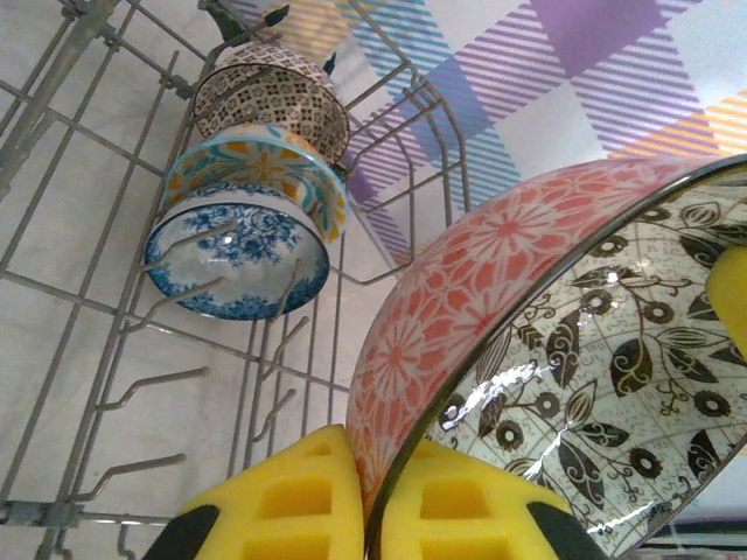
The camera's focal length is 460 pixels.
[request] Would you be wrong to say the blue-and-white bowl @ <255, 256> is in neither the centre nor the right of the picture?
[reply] No.
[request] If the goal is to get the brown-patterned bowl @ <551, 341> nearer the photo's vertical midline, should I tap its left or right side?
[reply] Right.
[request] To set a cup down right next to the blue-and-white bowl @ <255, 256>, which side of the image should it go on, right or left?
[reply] Left.
